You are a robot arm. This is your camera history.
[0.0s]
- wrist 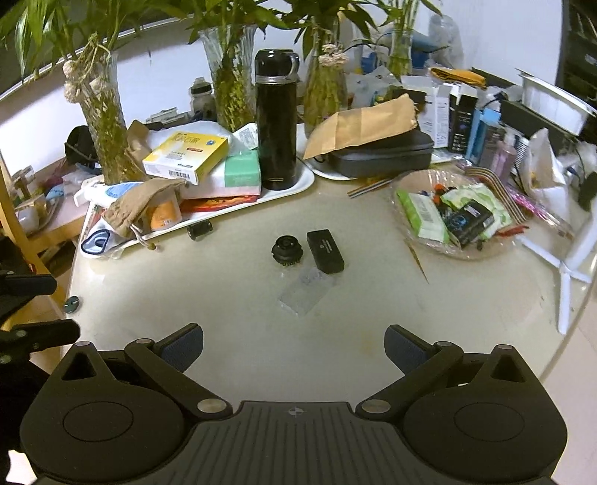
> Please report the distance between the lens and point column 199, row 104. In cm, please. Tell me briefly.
It's 76.5 cm away.
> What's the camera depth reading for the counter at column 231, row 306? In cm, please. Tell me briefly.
Depth: 32.1 cm.
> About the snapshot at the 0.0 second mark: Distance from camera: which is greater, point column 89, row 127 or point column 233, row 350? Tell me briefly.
Point column 89, row 127 is the more distant one.
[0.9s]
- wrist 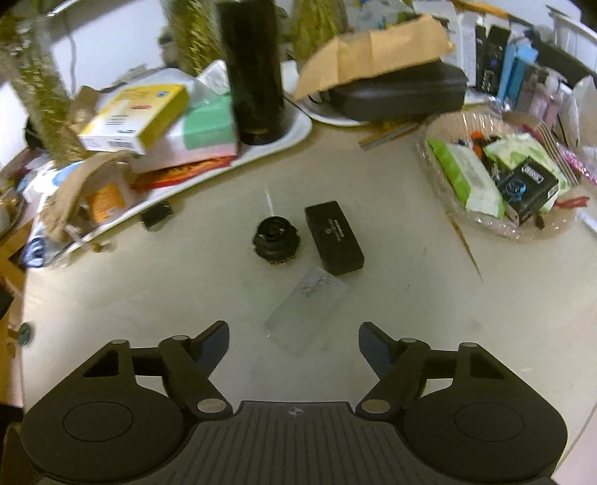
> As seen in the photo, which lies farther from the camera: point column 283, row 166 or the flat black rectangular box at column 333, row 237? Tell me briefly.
Point column 283, row 166, by depth.
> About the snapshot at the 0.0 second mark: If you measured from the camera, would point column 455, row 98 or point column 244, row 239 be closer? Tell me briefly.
Point column 244, row 239 is nearer the lens.
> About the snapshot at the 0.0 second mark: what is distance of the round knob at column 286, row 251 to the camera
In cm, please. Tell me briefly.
Approximately 35.5 cm.
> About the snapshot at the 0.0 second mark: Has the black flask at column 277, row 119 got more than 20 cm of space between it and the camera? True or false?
True.
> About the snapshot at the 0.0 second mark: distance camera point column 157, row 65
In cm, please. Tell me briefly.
Estimated at 72.9 cm.
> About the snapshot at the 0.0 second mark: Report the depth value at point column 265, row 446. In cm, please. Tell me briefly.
Looks like 4.3 cm.
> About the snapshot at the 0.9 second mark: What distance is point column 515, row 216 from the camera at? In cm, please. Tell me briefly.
It's roughly 22.1 cm from the lens.
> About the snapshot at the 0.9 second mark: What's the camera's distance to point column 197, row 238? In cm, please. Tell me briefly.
Roughly 26.5 cm from the viewpoint.
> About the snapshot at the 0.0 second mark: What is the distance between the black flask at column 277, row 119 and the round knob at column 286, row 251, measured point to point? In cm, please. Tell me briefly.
Approximately 21.0 cm.
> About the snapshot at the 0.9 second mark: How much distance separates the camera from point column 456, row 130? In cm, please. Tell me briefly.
31.1 cm, roughly.
